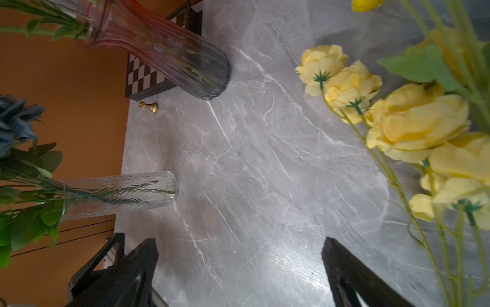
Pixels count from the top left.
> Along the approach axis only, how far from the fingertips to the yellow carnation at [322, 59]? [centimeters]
17.3cm
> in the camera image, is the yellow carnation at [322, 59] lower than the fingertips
no
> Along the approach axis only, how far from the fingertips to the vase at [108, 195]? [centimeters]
19.2cm
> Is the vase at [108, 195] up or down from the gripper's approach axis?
down
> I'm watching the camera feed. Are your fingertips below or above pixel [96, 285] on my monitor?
above
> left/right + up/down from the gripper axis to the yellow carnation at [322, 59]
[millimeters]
100mm to the right, 86mm up
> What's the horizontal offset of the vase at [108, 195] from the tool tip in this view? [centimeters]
25.3cm to the left
